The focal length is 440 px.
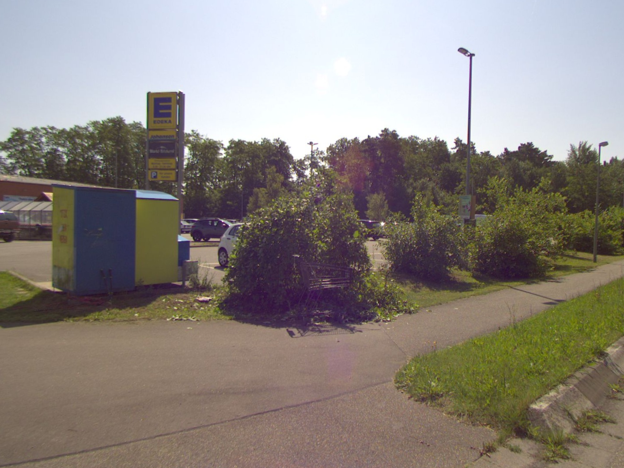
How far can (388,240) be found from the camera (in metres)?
13.9

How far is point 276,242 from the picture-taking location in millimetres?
8399

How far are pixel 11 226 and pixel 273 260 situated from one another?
1050 inches

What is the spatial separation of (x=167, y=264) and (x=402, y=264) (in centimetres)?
837

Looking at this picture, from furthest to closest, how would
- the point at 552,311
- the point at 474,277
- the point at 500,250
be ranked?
the point at 500,250 > the point at 474,277 > the point at 552,311

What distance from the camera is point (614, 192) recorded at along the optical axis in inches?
3120

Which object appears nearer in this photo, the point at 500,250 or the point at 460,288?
the point at 460,288

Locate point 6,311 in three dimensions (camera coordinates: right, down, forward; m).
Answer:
(-5.29, 1.28, 7.62)

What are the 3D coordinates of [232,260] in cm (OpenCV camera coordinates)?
(-165, 53, 910)

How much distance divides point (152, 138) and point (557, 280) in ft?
65.8

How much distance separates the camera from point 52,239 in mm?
9163

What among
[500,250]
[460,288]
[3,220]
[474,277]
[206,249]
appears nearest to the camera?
[460,288]

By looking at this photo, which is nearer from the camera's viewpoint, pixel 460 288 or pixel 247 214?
pixel 247 214

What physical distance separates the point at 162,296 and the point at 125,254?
3.69 feet

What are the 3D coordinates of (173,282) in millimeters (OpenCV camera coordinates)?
(-3332, 1120, 10570)

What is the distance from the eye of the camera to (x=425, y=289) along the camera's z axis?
1234 cm

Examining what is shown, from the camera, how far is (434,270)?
13620 mm

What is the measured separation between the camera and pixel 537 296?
34.8 ft

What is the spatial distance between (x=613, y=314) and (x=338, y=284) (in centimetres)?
439

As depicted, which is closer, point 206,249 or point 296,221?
point 296,221

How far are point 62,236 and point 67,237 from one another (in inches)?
10.8

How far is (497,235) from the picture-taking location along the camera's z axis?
1666cm

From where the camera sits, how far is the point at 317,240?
9.42m
